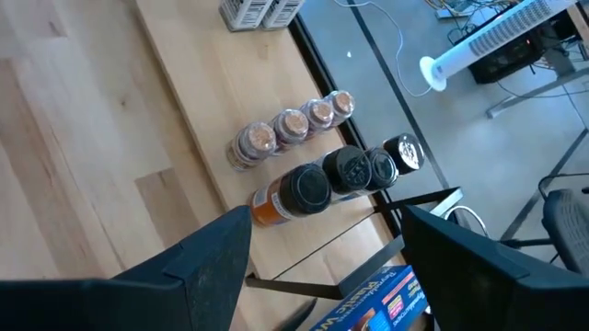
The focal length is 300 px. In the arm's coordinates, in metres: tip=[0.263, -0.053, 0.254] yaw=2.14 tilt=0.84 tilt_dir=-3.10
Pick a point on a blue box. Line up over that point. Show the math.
Blue box: at (377, 303)
Going straight down, the gripper lands at: (191, 254)
Gap right in the image: about 0.221 m
Gap up in the image: about -0.055 m
Image right, in the arm's axes = (cos(yaw), sin(yaw)) = (cos(2.14), sin(2.14)) = (-0.539, 0.842)
Image up, in the arm's axes = (-sin(yaw), cos(yaw)) = (-0.842, -0.539)
Move = gap right * image right + gap up * image up = 0.221 * (-0.539, 0.842) + (-0.055) * (-0.842, -0.539) = (-0.073, 0.216) m
New position = tip + move = (0.263, -0.053) + (-0.073, 0.216) = (0.190, 0.163) m
Distance to move = sqrt((-0.073)^2 + 0.216^2) = 0.228 m
Lined up to begin with (within 0.02 m)? 0.228 >= 0.02, so no
